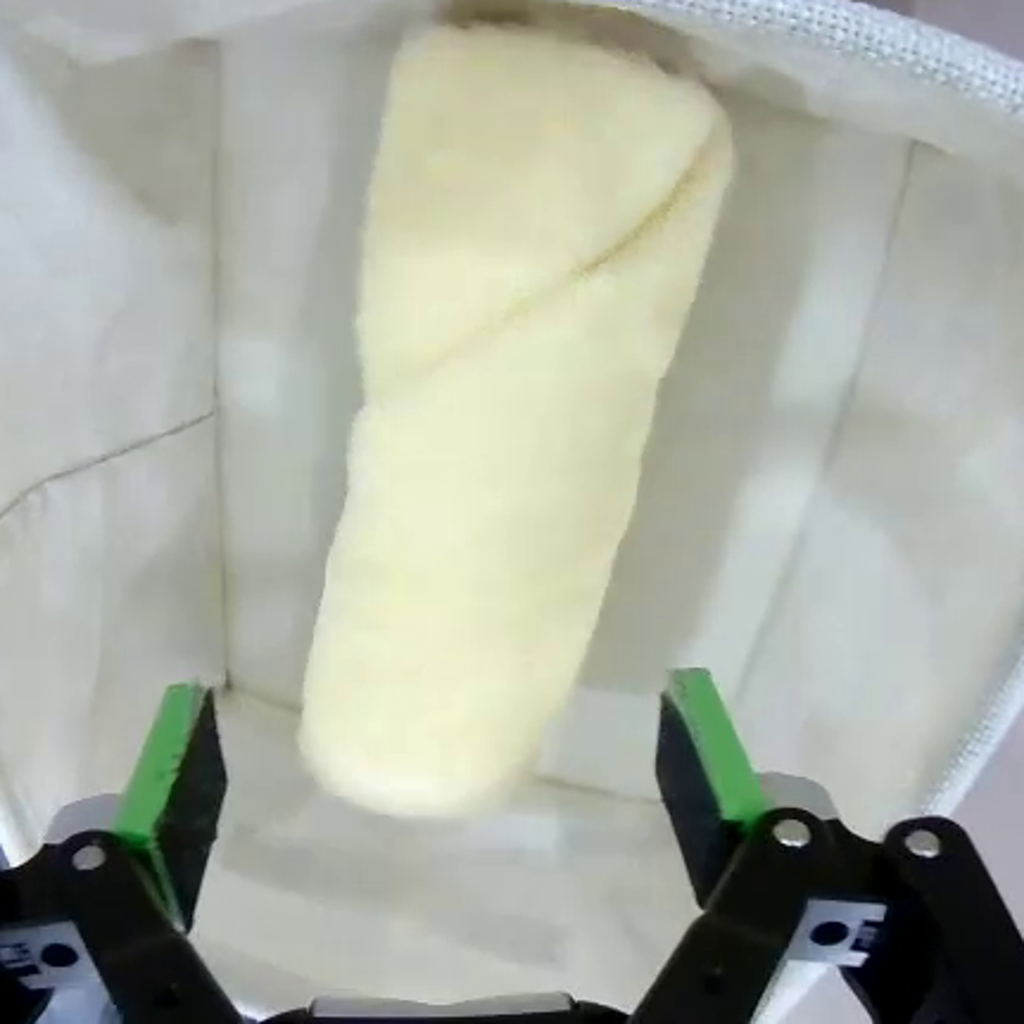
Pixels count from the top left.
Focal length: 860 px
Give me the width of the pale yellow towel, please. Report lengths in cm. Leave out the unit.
6.8

